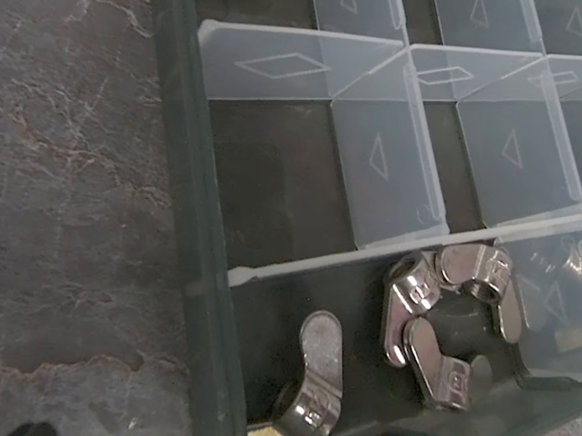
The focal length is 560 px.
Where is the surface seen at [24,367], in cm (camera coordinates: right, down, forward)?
(-7.6, 3.9, 17.7)

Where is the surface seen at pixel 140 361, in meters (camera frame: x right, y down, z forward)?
(-0.047, 0.041, 0.191)

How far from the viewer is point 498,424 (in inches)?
7.91

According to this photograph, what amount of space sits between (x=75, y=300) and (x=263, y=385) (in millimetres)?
68

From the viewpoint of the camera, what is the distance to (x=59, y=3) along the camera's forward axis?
19.7cm

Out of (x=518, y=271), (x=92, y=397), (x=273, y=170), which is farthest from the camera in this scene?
(x=518, y=271)

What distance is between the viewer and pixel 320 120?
232 mm

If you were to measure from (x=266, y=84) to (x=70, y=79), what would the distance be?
0.07m

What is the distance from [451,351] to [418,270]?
43mm

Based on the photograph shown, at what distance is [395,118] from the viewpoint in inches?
7.67

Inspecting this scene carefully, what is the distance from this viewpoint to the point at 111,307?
19.0 centimetres

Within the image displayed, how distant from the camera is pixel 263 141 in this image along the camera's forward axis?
0.22 metres

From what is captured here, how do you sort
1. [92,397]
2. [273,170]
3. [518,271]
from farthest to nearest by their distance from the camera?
[518,271]
[273,170]
[92,397]

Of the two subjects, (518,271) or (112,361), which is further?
(518,271)

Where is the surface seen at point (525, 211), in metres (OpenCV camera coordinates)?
(0.102, -0.004, 0.238)

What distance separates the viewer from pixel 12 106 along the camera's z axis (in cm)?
18.6

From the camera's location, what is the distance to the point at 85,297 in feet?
0.61

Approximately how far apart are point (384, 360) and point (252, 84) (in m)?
0.11

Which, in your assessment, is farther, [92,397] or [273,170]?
[273,170]

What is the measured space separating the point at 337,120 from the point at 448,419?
0.11 m

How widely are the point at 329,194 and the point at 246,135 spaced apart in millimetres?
40

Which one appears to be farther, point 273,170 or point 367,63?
point 273,170

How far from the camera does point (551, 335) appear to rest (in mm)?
238
